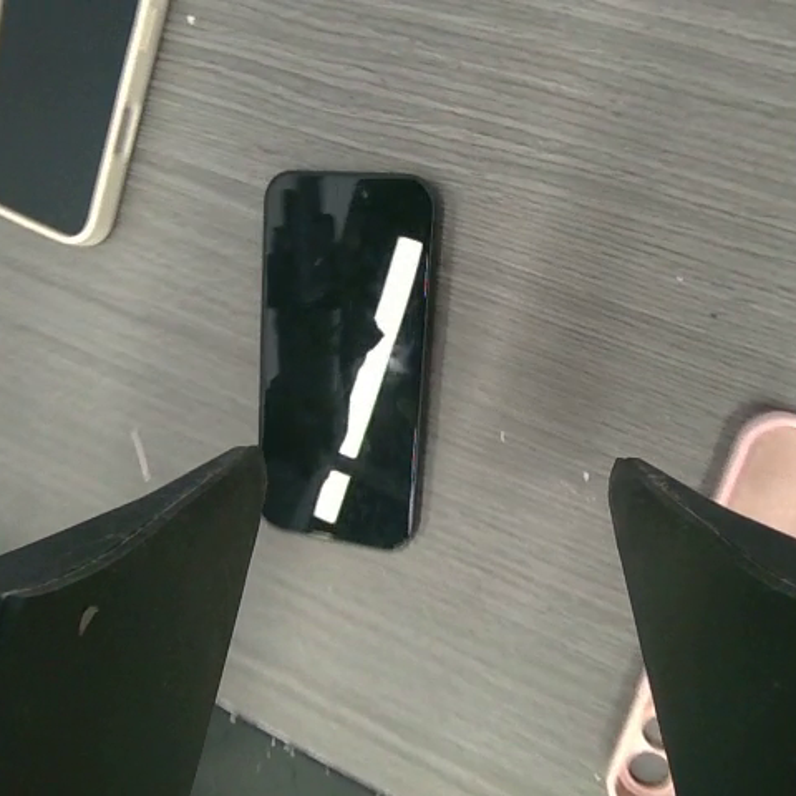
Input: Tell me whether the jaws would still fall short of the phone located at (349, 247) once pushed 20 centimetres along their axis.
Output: no
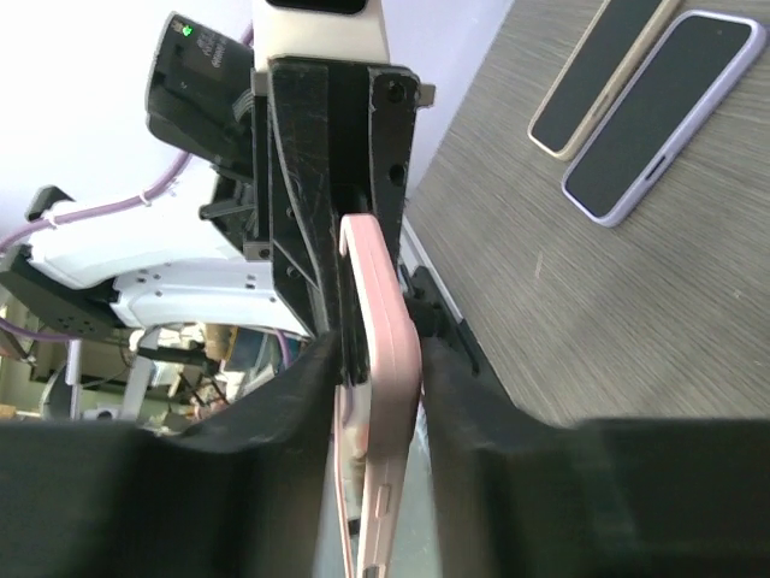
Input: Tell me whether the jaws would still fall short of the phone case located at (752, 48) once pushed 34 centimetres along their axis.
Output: no
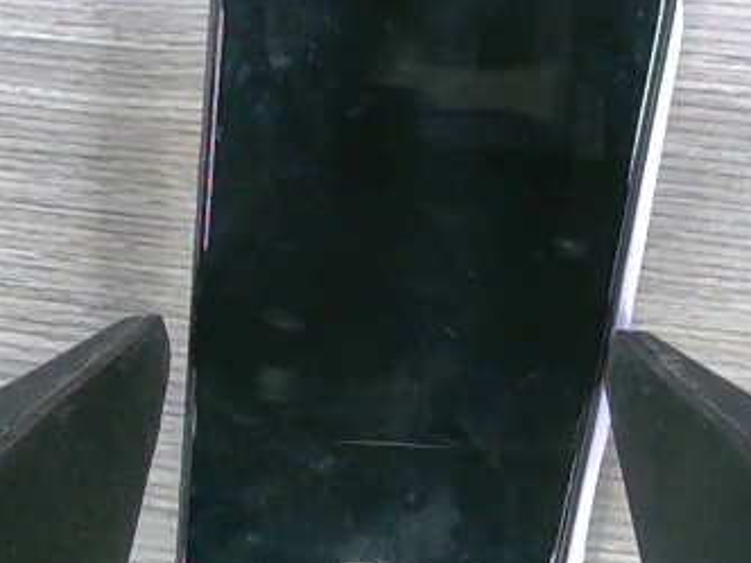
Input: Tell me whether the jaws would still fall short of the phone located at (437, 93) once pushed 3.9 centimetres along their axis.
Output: no
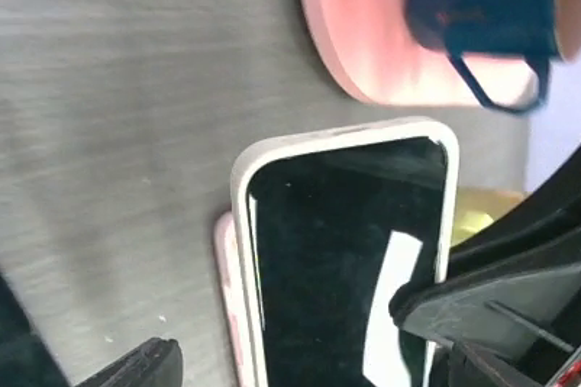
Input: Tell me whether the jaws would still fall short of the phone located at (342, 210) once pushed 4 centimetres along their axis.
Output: yes
